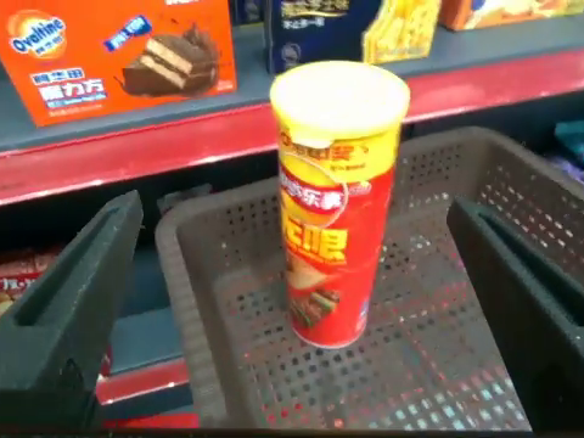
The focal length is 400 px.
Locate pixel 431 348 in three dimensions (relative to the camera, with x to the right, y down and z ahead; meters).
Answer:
(0.119, 0.112, 0.349)

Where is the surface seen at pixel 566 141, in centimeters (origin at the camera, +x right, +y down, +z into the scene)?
(63.9, -18.1, 95.8)

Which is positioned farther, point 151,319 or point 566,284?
point 151,319

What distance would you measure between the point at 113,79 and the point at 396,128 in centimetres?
23.4

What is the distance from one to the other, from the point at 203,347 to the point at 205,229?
12.3 cm

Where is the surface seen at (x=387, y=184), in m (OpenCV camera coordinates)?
(0.056, -0.021, 0.240)

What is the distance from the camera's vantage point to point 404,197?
0.435 metres

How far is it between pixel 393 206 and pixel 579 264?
0.560ft

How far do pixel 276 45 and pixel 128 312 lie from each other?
0.525 metres

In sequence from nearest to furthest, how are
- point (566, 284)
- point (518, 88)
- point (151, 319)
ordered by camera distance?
point (566, 284) → point (518, 88) → point (151, 319)

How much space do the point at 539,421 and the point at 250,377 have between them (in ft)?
0.885

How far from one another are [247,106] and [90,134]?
0.434 ft

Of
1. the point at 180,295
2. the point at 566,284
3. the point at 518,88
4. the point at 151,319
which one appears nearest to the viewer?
the point at 566,284

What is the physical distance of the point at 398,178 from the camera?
42.4 centimetres

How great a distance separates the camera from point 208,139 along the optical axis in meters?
0.347

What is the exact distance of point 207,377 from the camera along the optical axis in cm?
25.2

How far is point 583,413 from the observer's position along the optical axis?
0.073 meters

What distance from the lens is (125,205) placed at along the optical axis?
0.112 m

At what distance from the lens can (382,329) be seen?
0.362m

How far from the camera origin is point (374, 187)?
0.758ft

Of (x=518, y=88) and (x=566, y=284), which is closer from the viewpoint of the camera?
(x=566, y=284)

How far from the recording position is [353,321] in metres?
0.323

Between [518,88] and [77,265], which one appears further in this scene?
[518,88]
